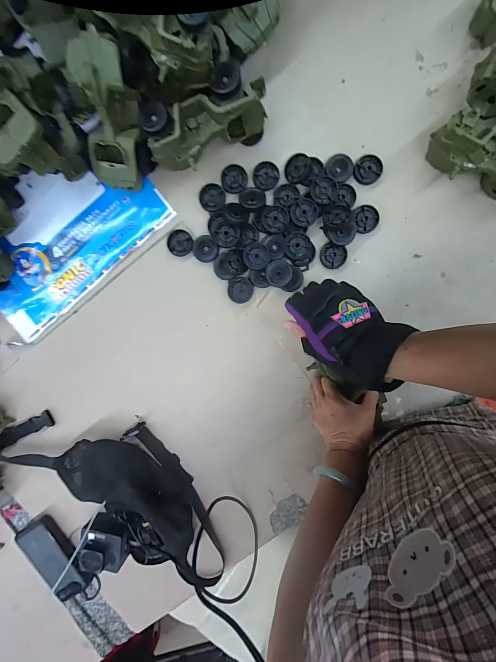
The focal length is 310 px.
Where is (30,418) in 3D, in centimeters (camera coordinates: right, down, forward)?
(-40.8, 16.4, 58.1)

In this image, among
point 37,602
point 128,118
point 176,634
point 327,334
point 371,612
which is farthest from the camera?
point 176,634

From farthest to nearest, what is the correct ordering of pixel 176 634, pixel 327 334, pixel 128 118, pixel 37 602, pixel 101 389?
pixel 176 634, pixel 37 602, pixel 101 389, pixel 128 118, pixel 327 334

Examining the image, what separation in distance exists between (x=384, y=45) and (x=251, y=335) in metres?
0.515

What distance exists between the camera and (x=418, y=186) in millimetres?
505

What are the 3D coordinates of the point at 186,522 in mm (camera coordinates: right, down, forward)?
(-109, 338, 546)

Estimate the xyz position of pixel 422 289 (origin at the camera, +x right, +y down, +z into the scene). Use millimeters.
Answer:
(293, -70, 520)

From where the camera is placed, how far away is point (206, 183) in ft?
1.682

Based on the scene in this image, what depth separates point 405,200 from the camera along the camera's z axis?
1.666ft

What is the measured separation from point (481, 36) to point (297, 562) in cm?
77.7

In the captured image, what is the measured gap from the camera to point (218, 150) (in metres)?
0.515

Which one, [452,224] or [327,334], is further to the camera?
[452,224]

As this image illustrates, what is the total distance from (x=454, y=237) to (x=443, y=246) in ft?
0.075

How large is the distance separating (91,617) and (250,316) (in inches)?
26.90

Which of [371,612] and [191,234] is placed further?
[191,234]

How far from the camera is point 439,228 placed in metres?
0.510

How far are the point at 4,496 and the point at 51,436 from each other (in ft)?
0.508

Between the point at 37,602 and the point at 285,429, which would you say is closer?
the point at 285,429

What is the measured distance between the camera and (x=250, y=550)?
1.873 feet

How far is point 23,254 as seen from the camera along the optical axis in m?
0.556

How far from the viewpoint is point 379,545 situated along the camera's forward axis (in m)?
0.230

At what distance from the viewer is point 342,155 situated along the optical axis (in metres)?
0.493

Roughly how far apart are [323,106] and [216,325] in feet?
1.327
